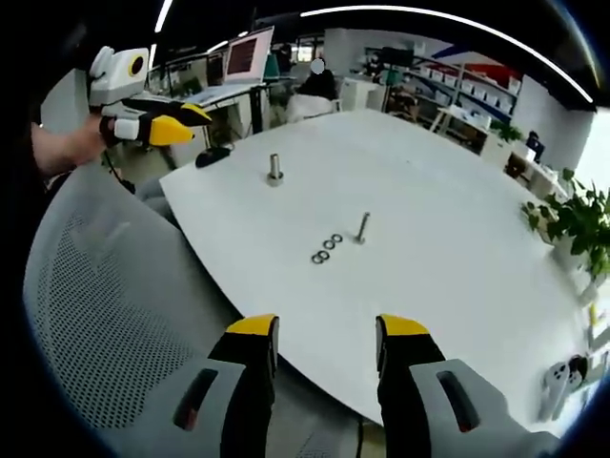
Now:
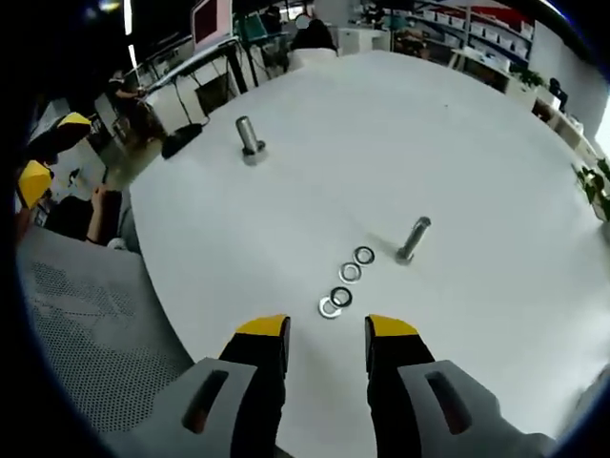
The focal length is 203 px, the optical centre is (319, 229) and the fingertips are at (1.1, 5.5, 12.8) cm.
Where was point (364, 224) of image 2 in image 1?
[338, 224]
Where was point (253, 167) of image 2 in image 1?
[273, 188]
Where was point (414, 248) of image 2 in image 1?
[364, 232]
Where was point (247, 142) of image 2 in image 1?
[273, 171]
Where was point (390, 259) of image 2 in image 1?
[351, 241]
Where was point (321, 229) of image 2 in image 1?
[314, 224]
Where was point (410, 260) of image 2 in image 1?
[363, 242]
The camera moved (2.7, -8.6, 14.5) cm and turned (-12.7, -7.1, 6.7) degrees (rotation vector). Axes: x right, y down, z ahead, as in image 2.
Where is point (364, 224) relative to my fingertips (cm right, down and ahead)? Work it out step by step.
Match in image 1: (338, 224)
Lens distortion: small
Corrected for the turn = (338, 224) rotated by (12.7, 7.1, -6.7) degrees = (361, 174)
Disparity in y = 174 − 224 = -50 px
Pixels from centre = 174 − 229 = -55 px
Depth = (focal length × move down − pixels from centre × move ahead) ÷ disparity = (203 × (-8.6) − (-55) × 14.5) ÷ (-50) = (-1745.8 − (-797.5)) ÷ (-50) = -948.3 ÷ (-50) = 19.0 cm
Right of the camera = (x − centre x) × depth ÷ focal length = (364 − 319) × 19.0 ÷ 203 = 4.2 cm
Down from the camera = (y − centre y) × depth ÷ focal length = (224 − 229) × 19.0 ÷ 203 = -0.5 cm
From the fingertips = (right, down, depth) − fingertips = (4.2, -0.5, 19.0) − (1.1, 5.5, 12.8) = (3.1, -6.0, 6.2) cm
If I closed now, would that point be between the fingertips? no
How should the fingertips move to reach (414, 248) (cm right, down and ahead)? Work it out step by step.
Match in image 1: (364, 232)
Lens distortion: small
Corrected for the turn = (364, 232) rotated by (12.7, 7.1, -6.7) degrees = (390, 178)
Disparity in y = 178 − 248 = -70 px
Pixels from centre = 178 − 229 = -51 px
Depth = (focal length × move down − pixels from centre × move ahead) ÷ disparity = (203 × (-8.6) − (-51) × 14.5) ÷ (-70) = (-1745.8 − (-739.5)) ÷ (-70) = -1006.3 ÷ (-70) = 14.4 cm
Right of the camera ≈ 7.3 cm
Down from the camera ≈ 1.5 cm
From the fingertips = (right, down, depth) − fingertips = (7.3, 1.5, 14.4) − (1.1, 5.5, 12.8) = (6.2, -4.0, 1.6) cm
If I closed now, would that point be between the fingertips? no
